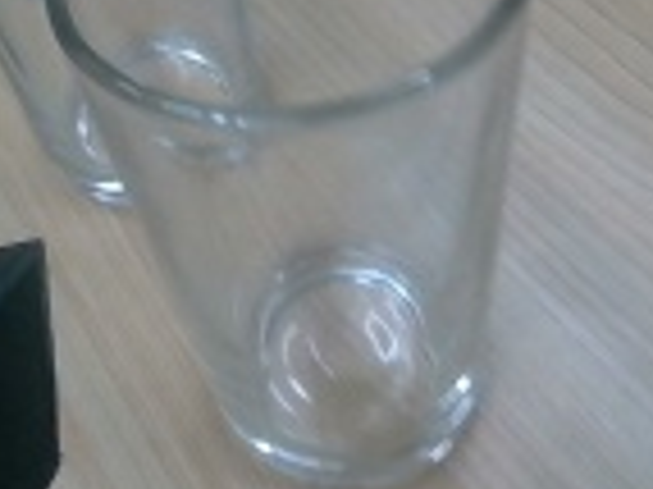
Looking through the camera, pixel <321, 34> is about 178 mm away.
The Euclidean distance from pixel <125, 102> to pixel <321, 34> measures 71 mm.
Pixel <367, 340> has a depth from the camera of 150 mm.
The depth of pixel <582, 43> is 268 mm.
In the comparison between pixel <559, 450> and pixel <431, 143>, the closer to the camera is pixel <431, 143>.
